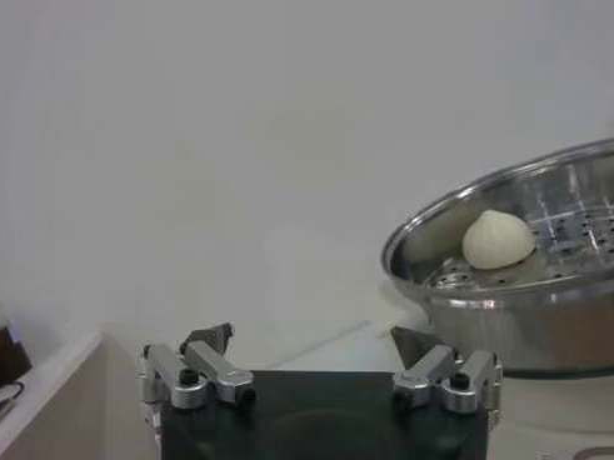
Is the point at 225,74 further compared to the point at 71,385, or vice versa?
the point at 71,385

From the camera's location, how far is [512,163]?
699 millimetres

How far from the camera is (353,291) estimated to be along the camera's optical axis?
751 mm

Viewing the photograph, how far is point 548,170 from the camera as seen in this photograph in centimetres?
48.7

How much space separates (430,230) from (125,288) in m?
0.542

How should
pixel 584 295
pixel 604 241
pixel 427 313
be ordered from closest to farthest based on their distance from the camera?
pixel 584 295 < pixel 427 313 < pixel 604 241

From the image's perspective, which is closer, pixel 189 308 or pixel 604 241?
pixel 604 241

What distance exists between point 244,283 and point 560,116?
60.4 cm

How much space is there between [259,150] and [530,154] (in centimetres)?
45.6

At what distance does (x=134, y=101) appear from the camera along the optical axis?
0.668m

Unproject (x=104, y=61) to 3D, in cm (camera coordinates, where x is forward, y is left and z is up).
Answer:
(65.3, 32.8, 27.1)

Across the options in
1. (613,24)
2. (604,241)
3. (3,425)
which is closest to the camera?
(604,241)

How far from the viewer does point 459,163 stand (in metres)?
0.699

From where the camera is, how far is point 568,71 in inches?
26.26

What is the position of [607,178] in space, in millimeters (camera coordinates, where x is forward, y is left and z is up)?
(455, -329, 57)

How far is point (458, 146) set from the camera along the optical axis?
694 millimetres

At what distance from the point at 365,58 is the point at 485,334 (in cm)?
50.6

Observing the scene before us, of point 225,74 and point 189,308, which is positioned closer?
point 225,74

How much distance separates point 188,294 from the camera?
29.24 inches

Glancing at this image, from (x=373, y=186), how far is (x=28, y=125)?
58.7 cm

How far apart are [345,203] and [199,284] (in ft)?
0.984

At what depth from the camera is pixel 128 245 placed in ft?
2.355

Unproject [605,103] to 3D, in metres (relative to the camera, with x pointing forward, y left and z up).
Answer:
(0.679, -0.488, 0.207)
